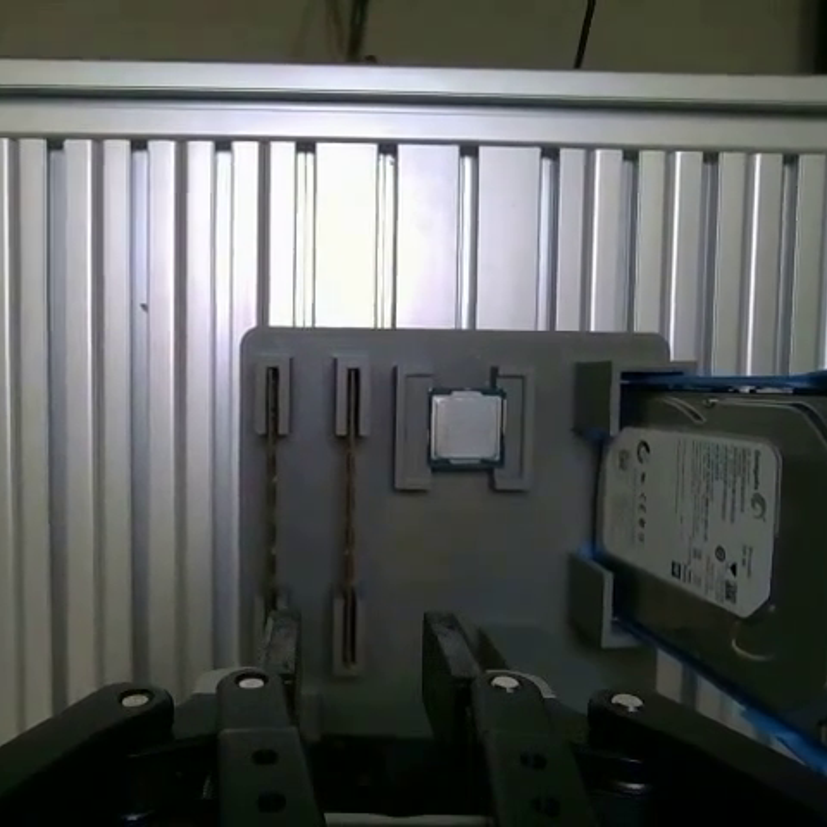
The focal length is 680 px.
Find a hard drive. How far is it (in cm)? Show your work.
Position in the image: (717, 534)
Endpoints: (730, 393), (730, 693)
Size in the image = 693 − 393 = 300 px
Real size ≈ 10.1 cm
Distance from the camera = focal length × real size ÷ size in the image = 680 × 10.1 ÷ 300 = 22.9 cm
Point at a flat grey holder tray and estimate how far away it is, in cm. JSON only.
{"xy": [452, 569], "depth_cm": 32.8}
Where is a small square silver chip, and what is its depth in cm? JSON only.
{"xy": [466, 426], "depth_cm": 31.3}
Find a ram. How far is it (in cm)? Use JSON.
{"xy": [348, 517], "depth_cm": 32.3}
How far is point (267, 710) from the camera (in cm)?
10.4
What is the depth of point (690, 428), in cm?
25.1
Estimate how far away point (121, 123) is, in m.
0.321
